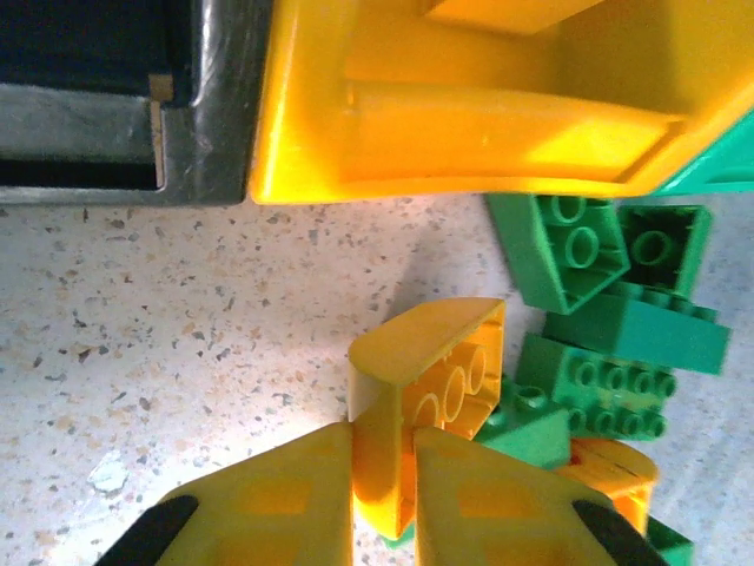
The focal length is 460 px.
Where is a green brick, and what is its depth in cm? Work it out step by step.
Pixel: (563, 244)
Edge pixels: (508, 260), (618, 223)
Size in pixels = √((618 - 508)² + (260 - 223)²) = 116 px
True size ≈ 3.7 cm
Distance = focal length × true size / size in pixels = 460 × 3.7 / 116 = 14.7 cm
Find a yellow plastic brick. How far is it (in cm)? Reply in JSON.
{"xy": [412, 359], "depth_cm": 9.1}
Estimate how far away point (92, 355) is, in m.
0.109
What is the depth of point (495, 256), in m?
0.158
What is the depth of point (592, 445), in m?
0.159
